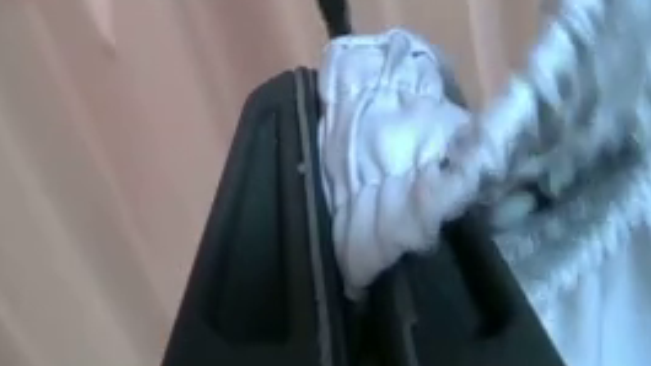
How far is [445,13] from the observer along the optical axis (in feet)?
4.234

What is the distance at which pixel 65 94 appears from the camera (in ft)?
2.780

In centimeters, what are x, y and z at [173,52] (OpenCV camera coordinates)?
(-18.3, -15.6, 92.4)

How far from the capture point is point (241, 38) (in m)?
0.985

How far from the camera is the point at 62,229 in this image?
2.865 feet

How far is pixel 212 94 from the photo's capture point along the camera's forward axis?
38.73 inches

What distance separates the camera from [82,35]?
0.838 metres

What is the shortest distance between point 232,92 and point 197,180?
0.400 feet

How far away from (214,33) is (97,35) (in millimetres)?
156

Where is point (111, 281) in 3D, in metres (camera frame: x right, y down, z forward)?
(-0.263, 0.119, 0.960)

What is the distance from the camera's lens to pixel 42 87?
825 mm

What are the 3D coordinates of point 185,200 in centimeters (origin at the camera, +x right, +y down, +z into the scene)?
(-18.2, 2.1, 101.0)

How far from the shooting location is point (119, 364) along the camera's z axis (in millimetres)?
1007

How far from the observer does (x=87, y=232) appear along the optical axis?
91.0 cm

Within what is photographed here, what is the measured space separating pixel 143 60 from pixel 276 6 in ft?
0.659
